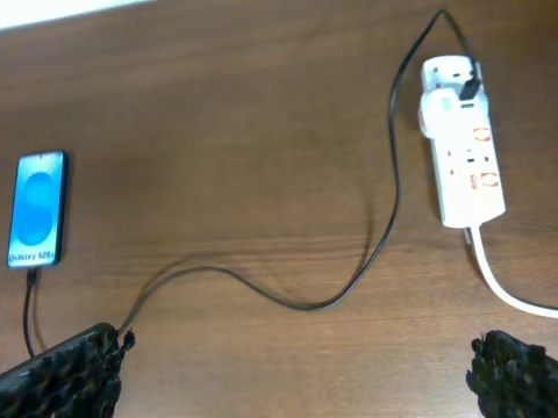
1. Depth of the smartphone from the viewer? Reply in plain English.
Depth: 49.9 centimetres.
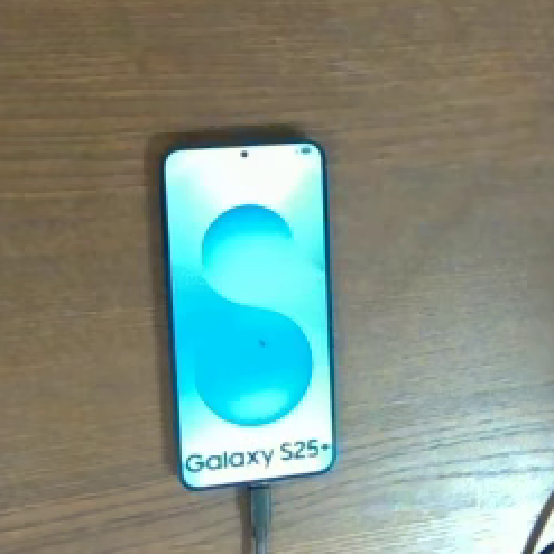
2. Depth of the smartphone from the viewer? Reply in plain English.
Depth: 32.7 centimetres.
